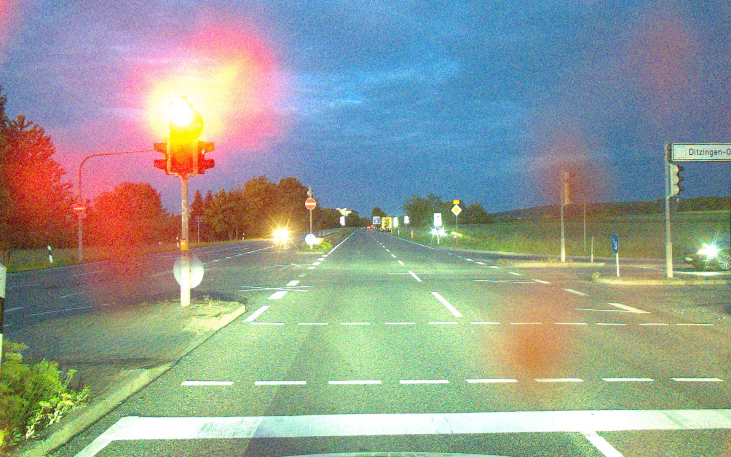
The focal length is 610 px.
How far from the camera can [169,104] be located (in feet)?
34.1

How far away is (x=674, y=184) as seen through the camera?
1786 cm

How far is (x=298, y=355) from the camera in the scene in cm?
747

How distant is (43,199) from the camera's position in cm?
3607

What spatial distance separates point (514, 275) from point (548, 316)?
30.4 ft

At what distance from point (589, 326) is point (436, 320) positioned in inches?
94.6

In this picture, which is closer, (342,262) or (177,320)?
(177,320)

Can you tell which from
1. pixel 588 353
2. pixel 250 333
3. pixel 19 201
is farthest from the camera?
pixel 19 201

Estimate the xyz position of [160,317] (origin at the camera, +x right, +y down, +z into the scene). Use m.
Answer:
(-3.31, 1.38, 9.64)

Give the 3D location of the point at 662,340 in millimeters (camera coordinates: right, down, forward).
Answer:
(4023, 1526, 8497)

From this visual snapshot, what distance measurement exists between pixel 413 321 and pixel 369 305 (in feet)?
7.15

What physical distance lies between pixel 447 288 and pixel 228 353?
29.3ft

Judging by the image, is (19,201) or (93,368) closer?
(93,368)

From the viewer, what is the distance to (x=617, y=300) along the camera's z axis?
13.4 metres

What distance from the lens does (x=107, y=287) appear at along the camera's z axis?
1678 cm

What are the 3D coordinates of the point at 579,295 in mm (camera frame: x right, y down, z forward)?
(4864, 1569, 14378)

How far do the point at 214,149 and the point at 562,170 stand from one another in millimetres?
18651

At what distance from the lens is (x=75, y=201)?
38944 millimetres

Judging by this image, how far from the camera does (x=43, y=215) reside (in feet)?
121

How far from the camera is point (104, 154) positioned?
114ft

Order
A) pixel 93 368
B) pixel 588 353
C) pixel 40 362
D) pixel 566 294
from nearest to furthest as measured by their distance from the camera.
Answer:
pixel 40 362
pixel 93 368
pixel 588 353
pixel 566 294

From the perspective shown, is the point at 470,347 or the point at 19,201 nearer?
the point at 470,347

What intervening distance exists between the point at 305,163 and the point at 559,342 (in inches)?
1096
